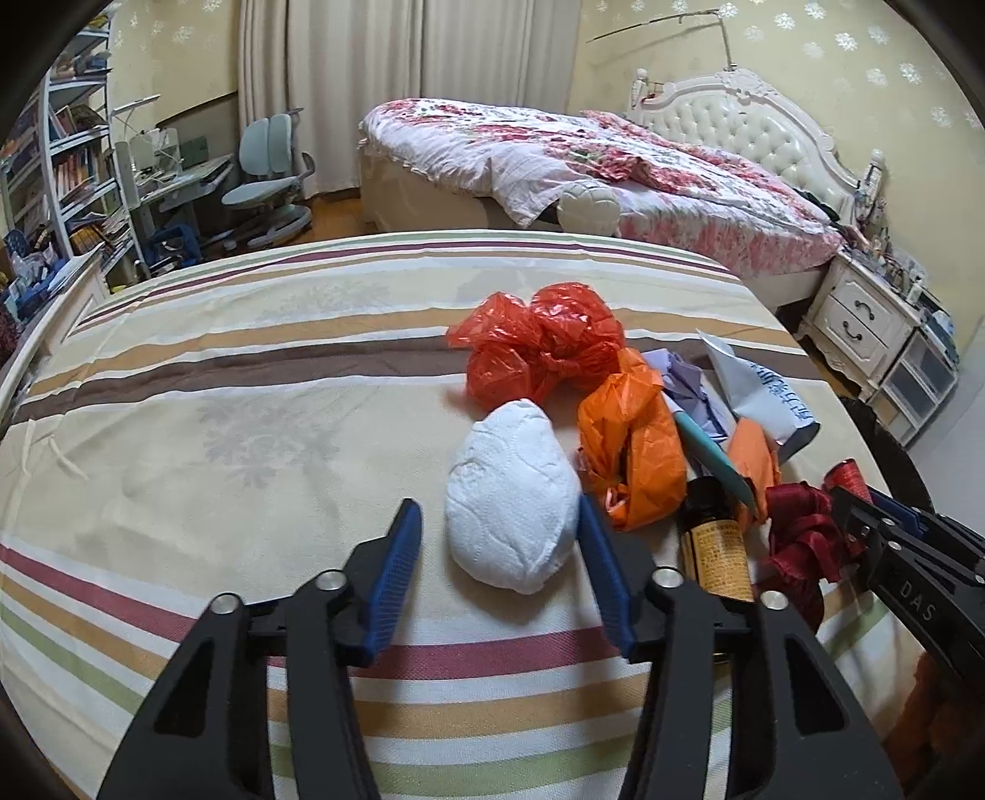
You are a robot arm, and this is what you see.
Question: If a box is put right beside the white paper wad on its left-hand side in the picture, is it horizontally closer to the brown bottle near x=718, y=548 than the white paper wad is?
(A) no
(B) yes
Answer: A

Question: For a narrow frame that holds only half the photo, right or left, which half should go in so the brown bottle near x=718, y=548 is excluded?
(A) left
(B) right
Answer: A

